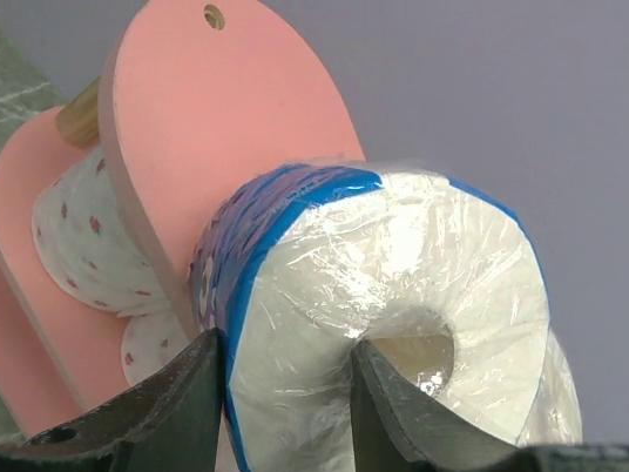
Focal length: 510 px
Operator: Is the separation between the roll near <359, 251> and the tool tip below 20 mm? (Y/N)
Robot: N
